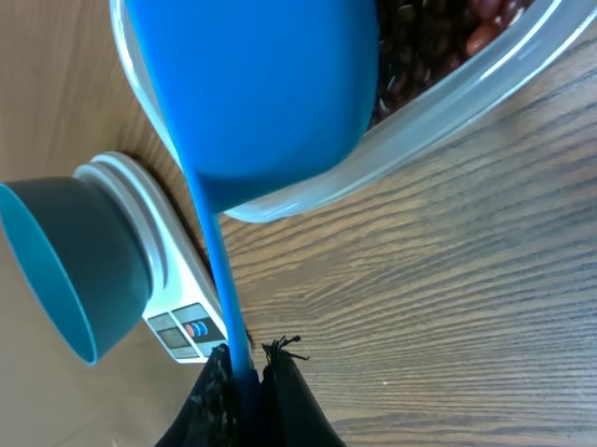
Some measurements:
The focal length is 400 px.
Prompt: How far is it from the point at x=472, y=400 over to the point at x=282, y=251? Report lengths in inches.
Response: 5.2in.

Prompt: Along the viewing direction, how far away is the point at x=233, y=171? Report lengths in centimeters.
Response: 8.5cm.

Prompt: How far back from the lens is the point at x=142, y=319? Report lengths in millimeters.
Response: 503mm.

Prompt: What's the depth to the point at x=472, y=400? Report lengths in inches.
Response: 8.4in.

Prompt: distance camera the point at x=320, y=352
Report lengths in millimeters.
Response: 282mm.

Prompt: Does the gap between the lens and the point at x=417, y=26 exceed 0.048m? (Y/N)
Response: Y.

